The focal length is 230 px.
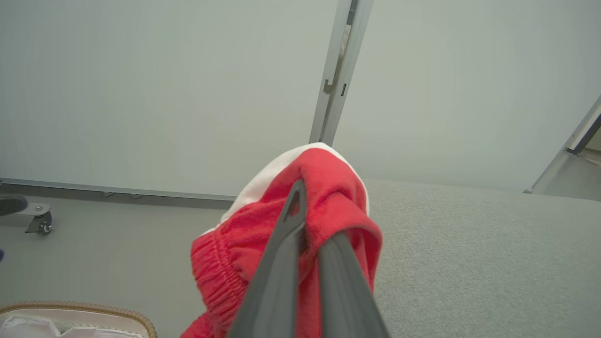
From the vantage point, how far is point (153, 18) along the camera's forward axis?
1.697ft

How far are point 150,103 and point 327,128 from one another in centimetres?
49.8

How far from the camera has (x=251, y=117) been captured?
2.177ft

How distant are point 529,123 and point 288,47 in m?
0.885

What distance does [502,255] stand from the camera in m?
0.336

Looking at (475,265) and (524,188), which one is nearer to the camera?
(475,265)

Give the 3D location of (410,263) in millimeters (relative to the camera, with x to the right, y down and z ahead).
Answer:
(148, 128, 308)

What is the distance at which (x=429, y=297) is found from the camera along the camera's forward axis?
0.266 m

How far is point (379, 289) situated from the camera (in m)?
0.273

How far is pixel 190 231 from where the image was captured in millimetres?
720

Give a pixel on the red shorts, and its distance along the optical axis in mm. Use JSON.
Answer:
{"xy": [328, 188], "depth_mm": 94}

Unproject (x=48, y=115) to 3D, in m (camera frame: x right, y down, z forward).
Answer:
(-0.677, -0.141, 0.584)

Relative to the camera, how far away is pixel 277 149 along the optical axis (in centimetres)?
72.2

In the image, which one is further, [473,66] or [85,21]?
[473,66]

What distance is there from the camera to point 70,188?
0.701 m

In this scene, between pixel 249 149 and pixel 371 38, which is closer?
pixel 371 38

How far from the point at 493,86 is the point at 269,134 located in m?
0.717

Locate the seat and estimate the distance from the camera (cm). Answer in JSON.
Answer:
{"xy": [469, 244], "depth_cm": 34.9}

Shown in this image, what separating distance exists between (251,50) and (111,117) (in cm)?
42.3
